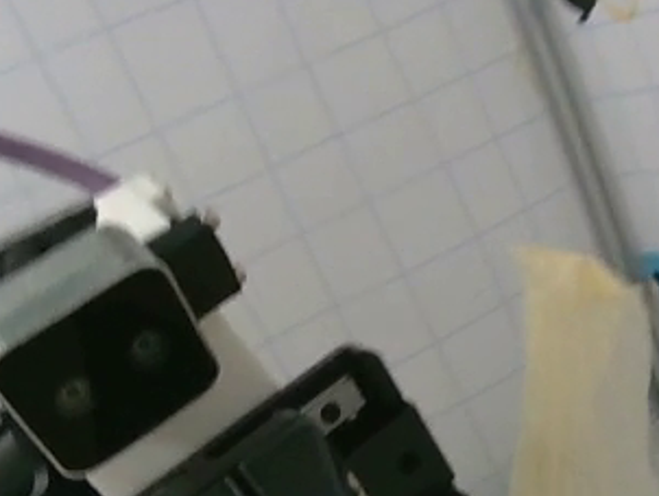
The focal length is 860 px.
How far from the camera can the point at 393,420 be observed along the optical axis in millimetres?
237

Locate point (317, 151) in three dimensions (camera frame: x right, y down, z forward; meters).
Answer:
(-0.010, -0.095, 0.861)

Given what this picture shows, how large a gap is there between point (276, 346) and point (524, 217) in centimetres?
31.1

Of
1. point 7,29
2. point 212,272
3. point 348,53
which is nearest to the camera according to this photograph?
point 212,272

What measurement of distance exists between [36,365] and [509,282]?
2.657 ft

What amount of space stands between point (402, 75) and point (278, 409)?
0.69m

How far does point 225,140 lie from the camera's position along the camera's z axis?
0.83m

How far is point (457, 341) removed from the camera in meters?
0.93

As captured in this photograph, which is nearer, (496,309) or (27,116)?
(27,116)

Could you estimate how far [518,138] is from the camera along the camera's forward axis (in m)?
0.93

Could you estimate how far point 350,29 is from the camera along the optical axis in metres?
0.86

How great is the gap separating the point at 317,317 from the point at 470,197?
210mm

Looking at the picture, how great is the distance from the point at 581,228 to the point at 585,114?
0.431 ft

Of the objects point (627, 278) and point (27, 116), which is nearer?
point (27, 116)

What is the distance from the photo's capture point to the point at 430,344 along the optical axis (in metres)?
0.92

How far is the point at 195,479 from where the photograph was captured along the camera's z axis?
0.21 metres

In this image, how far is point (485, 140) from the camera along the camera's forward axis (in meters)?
0.92

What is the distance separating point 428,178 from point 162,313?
73.0 cm

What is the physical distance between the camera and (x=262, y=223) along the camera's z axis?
0.85 meters

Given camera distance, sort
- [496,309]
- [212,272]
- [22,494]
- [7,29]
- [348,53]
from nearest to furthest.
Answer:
1. [212,272]
2. [22,494]
3. [7,29]
4. [348,53]
5. [496,309]

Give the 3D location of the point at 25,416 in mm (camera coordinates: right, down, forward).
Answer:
(-62, 34, 179)

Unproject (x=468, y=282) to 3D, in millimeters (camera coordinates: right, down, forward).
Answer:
(152, 38, 926)
